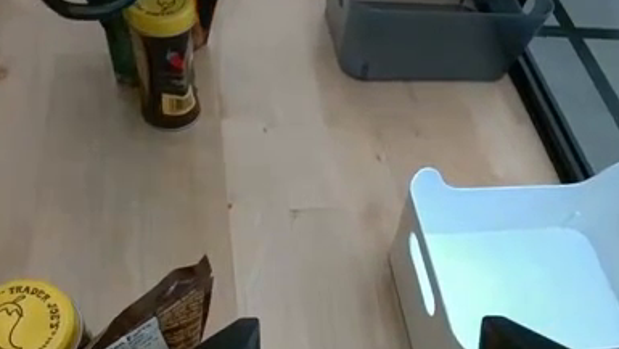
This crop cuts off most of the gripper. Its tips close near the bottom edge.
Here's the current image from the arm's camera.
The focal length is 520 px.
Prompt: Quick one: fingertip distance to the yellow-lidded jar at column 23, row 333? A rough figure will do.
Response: 18 centimeters

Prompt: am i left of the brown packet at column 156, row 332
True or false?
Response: False

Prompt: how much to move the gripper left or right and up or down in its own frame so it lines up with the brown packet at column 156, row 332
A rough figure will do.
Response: 9 centimeters left, 7 centimeters down

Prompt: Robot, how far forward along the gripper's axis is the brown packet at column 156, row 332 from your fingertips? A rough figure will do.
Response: 12 centimeters

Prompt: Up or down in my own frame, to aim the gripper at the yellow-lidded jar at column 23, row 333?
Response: Down

